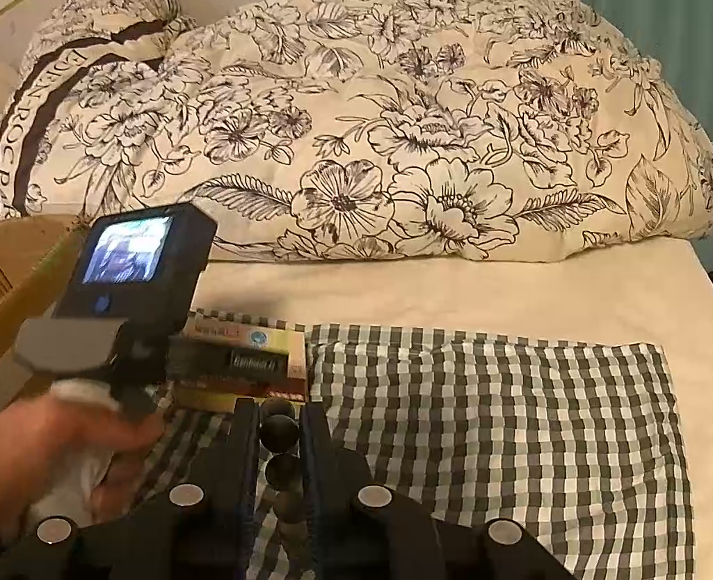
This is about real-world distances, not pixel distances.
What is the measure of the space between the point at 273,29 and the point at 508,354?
1.782 feet

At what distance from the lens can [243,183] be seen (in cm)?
43.5

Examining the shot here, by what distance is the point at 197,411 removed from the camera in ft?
1.09

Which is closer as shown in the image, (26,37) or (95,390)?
(95,390)

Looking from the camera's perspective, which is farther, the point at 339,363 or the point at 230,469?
the point at 339,363

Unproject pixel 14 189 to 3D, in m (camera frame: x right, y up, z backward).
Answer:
(-0.484, 0.154, -0.463)

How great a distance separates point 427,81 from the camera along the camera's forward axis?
51.4 cm

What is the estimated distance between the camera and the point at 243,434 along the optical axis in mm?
96

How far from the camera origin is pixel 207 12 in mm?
982

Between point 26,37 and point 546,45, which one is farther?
point 26,37

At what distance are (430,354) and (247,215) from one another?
9.37 inches

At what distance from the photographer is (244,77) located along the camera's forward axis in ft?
1.56

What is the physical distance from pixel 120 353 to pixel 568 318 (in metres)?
0.38

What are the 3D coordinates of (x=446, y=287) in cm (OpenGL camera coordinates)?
(9.2, 0.3, -43.2)

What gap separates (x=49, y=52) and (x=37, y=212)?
307mm

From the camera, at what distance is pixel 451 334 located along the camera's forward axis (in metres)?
0.36

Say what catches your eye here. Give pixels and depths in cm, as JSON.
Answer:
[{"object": "cream sheet", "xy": [487, 293], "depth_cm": 42.1}, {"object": "checked cloth", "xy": [487, 427], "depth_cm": 29.3}, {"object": "flowered duvet", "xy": [383, 133], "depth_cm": 44.0}]

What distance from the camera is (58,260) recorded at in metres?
0.28
